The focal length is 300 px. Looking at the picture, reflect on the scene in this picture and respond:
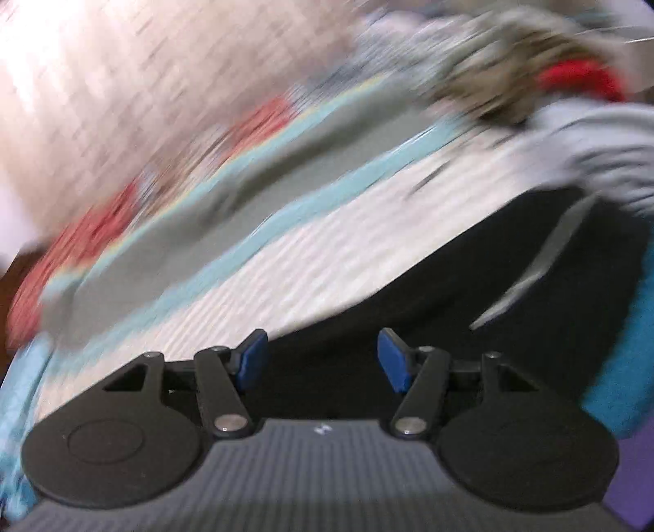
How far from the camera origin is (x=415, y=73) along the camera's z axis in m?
0.61

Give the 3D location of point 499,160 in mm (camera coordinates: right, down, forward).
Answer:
(228, -128, 320)

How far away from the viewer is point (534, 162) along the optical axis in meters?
0.27

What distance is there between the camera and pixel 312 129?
0.65 m

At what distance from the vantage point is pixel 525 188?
0.842 ft

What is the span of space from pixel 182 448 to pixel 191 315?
0.47 metres

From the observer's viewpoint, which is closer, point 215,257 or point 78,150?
point 215,257

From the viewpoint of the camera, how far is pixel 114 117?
1.08m

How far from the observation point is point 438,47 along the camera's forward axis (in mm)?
589

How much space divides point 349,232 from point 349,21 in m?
1.29

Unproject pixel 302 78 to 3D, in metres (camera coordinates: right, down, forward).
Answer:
(-0.075, -0.868, 1.255)

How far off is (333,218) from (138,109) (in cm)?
126.2

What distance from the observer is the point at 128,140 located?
116.0 cm

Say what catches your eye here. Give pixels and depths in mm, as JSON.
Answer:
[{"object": "pants", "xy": [470, 278], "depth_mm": 216}]

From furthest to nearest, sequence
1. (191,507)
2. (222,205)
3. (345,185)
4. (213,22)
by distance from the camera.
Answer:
(213,22) > (222,205) > (345,185) > (191,507)

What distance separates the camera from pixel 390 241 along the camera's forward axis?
330mm

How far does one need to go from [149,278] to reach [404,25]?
1.06 meters

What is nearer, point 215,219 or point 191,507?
point 191,507
